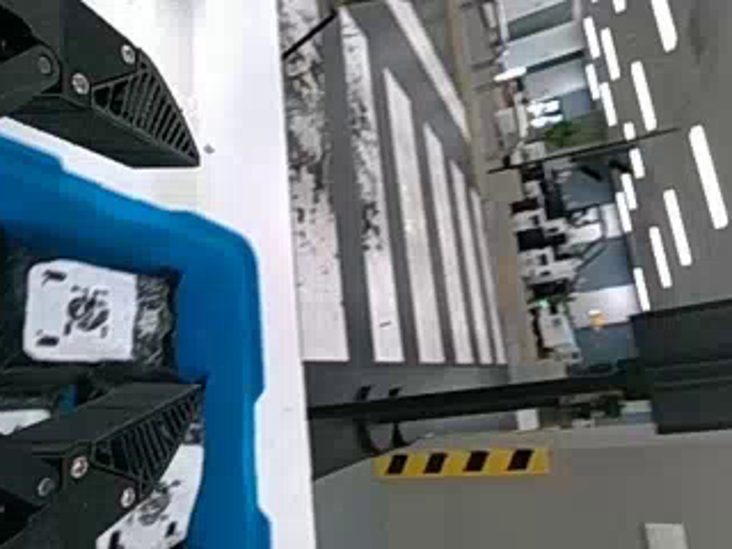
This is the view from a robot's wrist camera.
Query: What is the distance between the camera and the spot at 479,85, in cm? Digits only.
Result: 660.2
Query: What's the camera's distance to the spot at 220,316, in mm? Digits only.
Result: 365
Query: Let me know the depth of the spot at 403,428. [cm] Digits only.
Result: 274.0
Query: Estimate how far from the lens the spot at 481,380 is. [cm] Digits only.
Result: 474.1
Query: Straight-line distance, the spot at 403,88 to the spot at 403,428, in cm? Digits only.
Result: 286.8
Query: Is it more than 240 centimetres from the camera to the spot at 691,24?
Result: Yes
